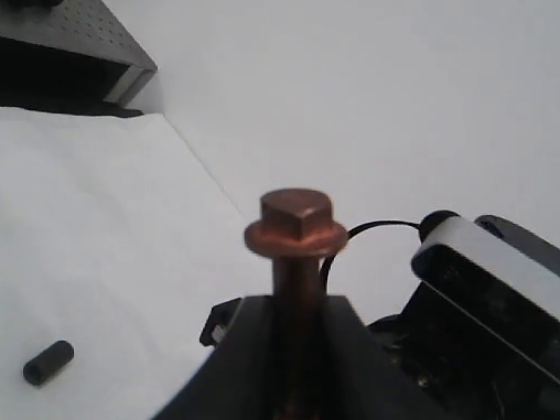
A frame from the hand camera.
1. How far back from the lens is the point at <62, 268>? A rough figure will do.
It's about 48 cm away.
2. please estimate depth for the point at <431, 203>
A rough figure will do.
Close to 72 cm.
3. The point at <469, 341> and the point at <152, 287>: how much farther off is the second one? A rough figure will do.
My estimate is 34 cm.
4. From the camera's point of view, is the point at <41, 181> more than 36 cm away?
yes
